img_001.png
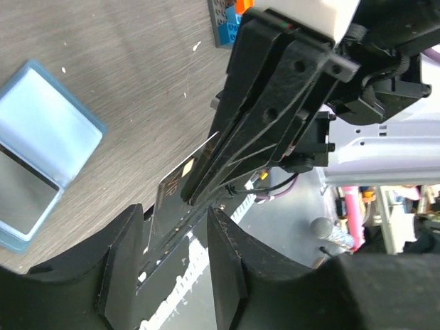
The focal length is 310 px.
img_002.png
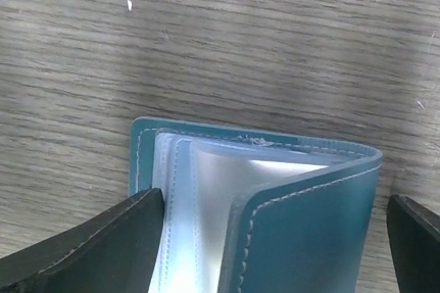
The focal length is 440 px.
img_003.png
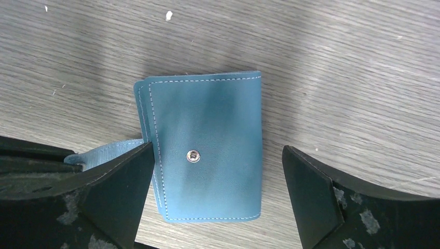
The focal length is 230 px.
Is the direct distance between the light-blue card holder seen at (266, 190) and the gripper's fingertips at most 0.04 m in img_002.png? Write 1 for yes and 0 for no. 0
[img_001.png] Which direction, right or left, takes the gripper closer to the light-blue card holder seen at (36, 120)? Left.
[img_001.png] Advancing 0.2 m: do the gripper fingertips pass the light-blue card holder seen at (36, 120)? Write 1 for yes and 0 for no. 1
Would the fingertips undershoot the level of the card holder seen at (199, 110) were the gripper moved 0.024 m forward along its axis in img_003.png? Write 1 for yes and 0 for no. 0
